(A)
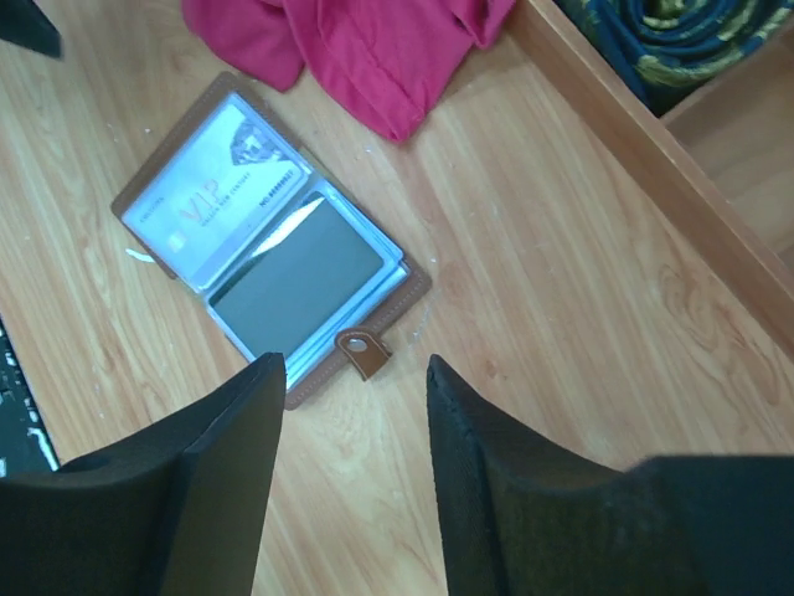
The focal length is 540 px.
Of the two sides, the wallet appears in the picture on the left.
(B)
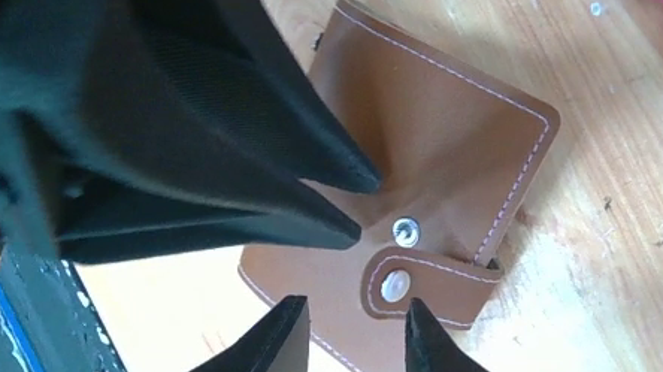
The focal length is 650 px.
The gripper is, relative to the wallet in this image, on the left.
